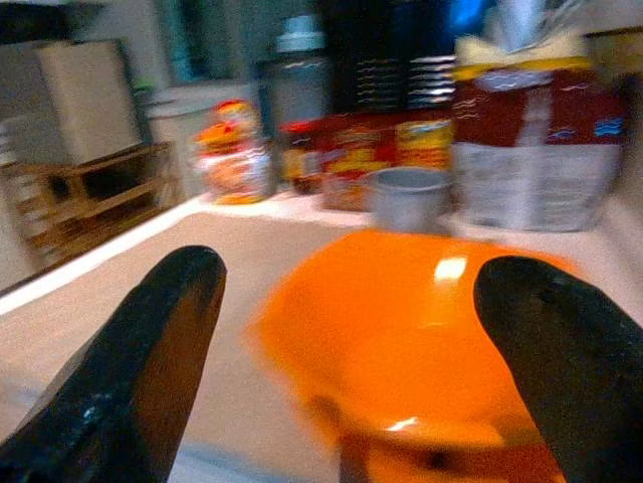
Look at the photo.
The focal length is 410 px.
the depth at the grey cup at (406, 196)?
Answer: 375 millimetres.
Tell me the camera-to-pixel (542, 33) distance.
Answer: 575 millimetres.
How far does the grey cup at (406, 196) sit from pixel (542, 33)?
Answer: 398 millimetres.
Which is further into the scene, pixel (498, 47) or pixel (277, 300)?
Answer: Pixel (498, 47).
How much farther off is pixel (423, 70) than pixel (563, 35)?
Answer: 87 millimetres.
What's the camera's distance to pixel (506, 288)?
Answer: 89 millimetres.
